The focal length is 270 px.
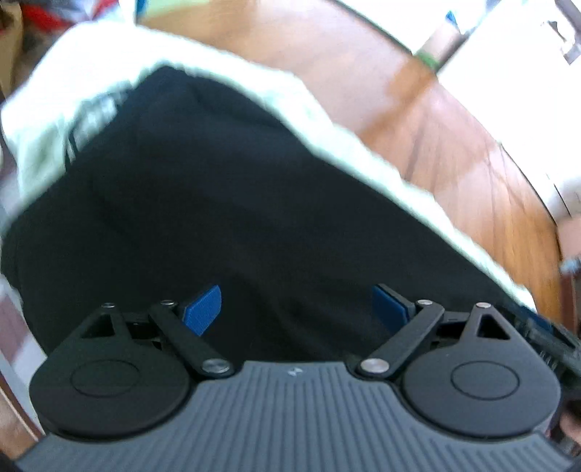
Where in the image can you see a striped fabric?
[11, 326]

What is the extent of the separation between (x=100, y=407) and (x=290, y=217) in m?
0.297

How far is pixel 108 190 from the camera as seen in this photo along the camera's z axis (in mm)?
252

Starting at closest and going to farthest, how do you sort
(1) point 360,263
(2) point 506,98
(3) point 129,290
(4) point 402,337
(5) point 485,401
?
(5) point 485,401
(4) point 402,337
(3) point 129,290
(1) point 360,263
(2) point 506,98

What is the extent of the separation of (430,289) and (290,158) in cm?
26.1

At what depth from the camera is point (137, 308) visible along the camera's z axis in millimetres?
241

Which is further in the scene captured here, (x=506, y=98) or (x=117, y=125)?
(x=506, y=98)

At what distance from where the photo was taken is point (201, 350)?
0.071 metres

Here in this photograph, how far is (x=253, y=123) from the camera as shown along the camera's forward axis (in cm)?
34.0

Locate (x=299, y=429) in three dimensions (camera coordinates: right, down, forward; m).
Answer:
(0.001, 0.038, 0.046)

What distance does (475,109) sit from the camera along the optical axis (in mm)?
986

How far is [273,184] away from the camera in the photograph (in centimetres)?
33.1

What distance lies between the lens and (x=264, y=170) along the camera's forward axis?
330 millimetres

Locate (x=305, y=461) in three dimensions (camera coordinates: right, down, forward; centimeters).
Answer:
(0.2, 4.0, 3.8)

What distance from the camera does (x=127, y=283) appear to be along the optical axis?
0.244 meters

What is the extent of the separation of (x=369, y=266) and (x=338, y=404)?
0.986 ft

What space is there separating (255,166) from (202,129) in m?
0.088

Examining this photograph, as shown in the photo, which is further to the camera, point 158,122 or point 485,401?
point 158,122

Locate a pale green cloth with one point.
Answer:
(90, 83)
